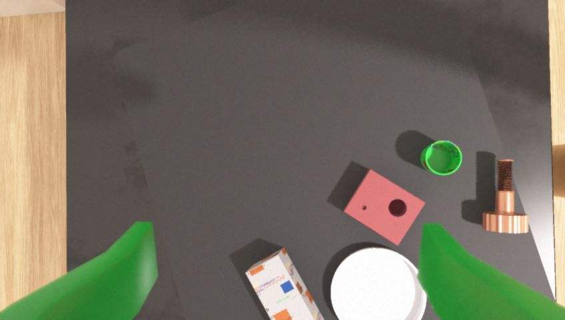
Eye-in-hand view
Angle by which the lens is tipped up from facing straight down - 10°
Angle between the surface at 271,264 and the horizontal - 1°
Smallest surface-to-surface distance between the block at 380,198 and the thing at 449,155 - 2.8 cm
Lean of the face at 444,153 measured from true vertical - 90°
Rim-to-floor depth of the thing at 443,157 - 3.1 cm
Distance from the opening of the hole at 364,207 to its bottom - 0.3 cm
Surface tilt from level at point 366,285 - 0°
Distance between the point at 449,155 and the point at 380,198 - 8.3 cm
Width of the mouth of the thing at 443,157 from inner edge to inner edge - 3.0 cm
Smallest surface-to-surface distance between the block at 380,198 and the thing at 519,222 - 5.5 cm
